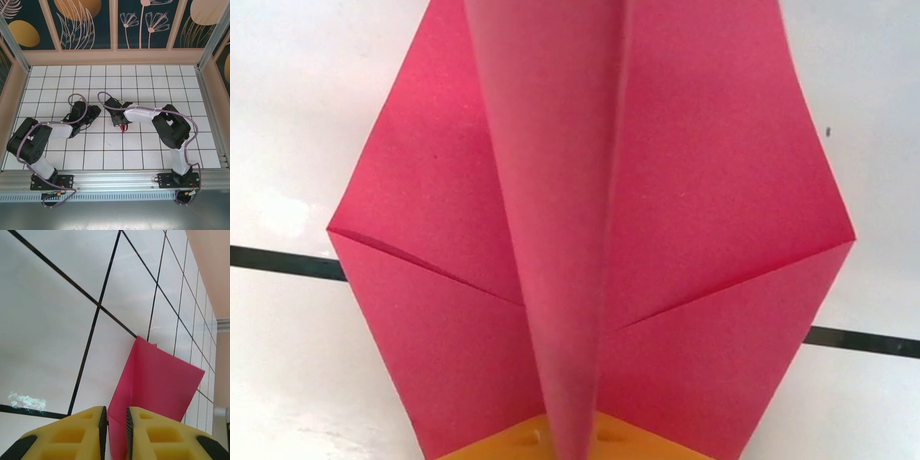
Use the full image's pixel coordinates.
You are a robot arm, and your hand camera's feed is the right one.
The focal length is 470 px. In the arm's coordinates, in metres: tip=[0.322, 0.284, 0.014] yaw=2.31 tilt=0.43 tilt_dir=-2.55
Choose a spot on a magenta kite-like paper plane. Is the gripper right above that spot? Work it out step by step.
Magenta kite-like paper plane: pixel (702, 176)
Where the gripper would land: (567, 432)
Gap right in the picture ≈ 0.028 m
Gap up in the picture ≈ 0.052 m
Picture right, in the arm's axes = (cos(yaw), sin(yaw)) = (cos(2.31), sin(2.31)) = (-0.674, 0.739)
Picture up, in the arm's axes = (-sin(yaw), cos(yaw)) = (-0.739, -0.674)
Move = gap right × picture right + gap up × picture up = 0.028 × (-0.674, 0.739) + 0.052 × (-0.739, -0.674) = (-0.057, -0.014) m
New position = tip + move = (0.322, 0.284) + (-0.057, -0.014) = (0.265, 0.270) m
Length of the move = √((-0.057)² + (-0.014)²) = 0.059 m
Lined up (within 0.02 m)? 0.059 ≥ 0.02, so no
